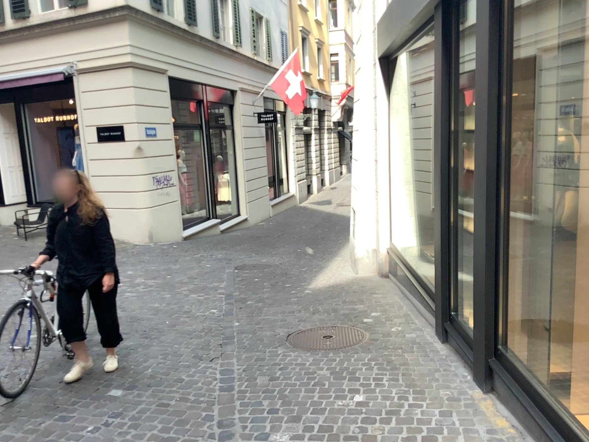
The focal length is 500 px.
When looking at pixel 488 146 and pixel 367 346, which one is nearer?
pixel 488 146

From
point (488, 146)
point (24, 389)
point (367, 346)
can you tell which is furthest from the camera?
point (367, 346)

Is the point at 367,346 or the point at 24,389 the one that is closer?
the point at 24,389

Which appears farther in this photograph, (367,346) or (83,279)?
(367,346)

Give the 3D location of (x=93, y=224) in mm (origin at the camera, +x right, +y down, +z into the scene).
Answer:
(-1511, 29, 3769)

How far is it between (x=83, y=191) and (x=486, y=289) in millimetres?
2918

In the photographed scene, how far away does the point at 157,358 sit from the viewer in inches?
167

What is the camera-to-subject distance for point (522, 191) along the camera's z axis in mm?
3124

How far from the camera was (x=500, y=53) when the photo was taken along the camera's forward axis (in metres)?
2.90

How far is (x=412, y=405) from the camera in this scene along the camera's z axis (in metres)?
3.09

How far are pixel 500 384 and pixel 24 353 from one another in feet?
12.2

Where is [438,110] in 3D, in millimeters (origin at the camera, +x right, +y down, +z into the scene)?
(1146, -877, 4017)

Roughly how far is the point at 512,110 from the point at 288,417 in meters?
2.29

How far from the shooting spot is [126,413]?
3247 mm

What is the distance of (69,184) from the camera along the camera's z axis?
3.77m

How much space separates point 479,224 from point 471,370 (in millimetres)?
1028

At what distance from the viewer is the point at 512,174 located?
3.07 m

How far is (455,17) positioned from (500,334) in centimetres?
233

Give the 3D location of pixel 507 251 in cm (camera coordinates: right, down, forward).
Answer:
(131, 18, 311)

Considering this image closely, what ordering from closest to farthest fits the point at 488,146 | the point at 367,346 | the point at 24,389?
the point at 488,146 < the point at 24,389 < the point at 367,346

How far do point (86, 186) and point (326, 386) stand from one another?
2313mm

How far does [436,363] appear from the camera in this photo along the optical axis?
380cm

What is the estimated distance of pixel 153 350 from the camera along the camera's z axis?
443 cm
